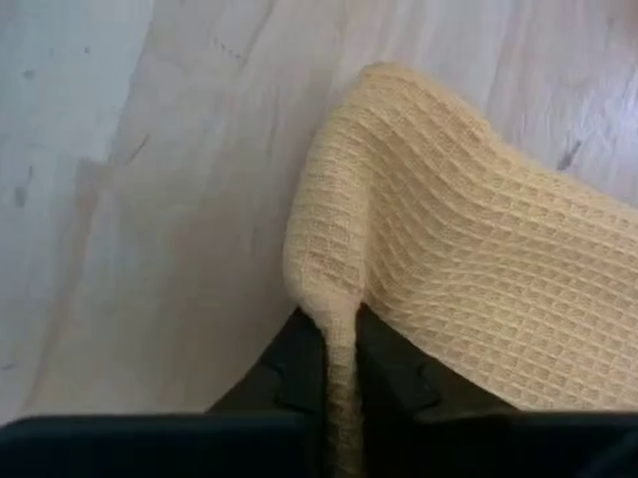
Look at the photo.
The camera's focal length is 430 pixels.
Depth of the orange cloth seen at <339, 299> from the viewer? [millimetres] approximately 94 mm
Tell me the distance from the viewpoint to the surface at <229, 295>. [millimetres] approximately 102 mm
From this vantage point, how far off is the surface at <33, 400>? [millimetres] approximately 90 mm
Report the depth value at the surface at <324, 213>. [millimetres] approximately 98 mm
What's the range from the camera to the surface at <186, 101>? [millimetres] approximately 98 mm
